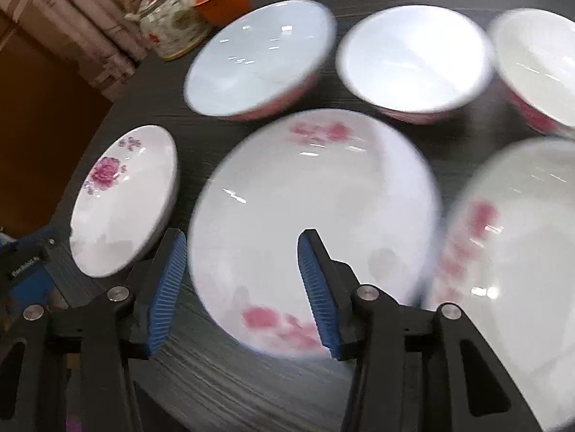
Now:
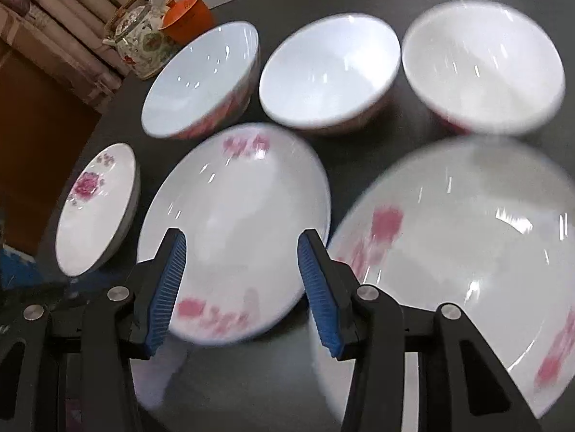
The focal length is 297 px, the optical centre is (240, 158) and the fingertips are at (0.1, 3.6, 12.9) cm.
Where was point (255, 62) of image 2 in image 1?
[329, 42]
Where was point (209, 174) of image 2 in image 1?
[275, 163]
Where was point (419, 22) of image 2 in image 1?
[501, 22]
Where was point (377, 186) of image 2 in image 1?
[477, 181]
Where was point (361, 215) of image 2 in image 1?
[463, 210]
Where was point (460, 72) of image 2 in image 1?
[536, 76]
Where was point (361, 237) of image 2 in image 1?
[462, 232]
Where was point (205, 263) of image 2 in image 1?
[276, 266]
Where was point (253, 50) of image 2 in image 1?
[324, 29]
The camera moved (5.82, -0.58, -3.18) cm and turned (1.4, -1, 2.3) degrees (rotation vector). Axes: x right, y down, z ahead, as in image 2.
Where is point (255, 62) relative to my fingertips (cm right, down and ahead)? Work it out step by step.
Same point in image 1: (329, 42)
Lens distortion: too large to triangulate
Depth ≈ 24.6 cm
Right of the camera ≈ 1.4 cm
Down from the camera ≈ -8.3 cm
Offset = (right, down, depth) - fingertips = (1.4, -8.3, 24.6) - (0.1, 3.6, 12.9) = (1.3, -11.9, 11.7) cm
Would closing now pinch that exact spot? no
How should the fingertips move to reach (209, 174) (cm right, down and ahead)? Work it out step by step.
Same point in image 1: (275, 163)
Lens distortion: small
Without the rotation = (275, 163) rotated by (-1.4, 1, -2.3) degrees = (281, 169)
Disparity in x = 281 - 209 = 72 px
Pixels from centre = 281 - 240 = 41 px
Depth = (focal length × move right - pixels from centre × move ahead) / disparity = (297 × 5.82 - 41 × (-3.18)) / 72 = (1728.54 - (-130.38)) / 72 = 1858.92 / 72 = 25.8 cm
Right of the camera = (x - centre x) × depth / focal length = (209 - 240) × 25.8 / 297 = -2.7 cm
Down from the camera = (y - centre y) × depth / focal length = (174 - 158) × 25.8 / 297 = 1.4 cm
Offset = (right, down, depth) - fingertips = (-2.7, 1.4, 25.8) - (0.1, 3.6, 12.9) = (-2.8, -2.2, 12.9) cm
Would closing now pinch that exact spot? no
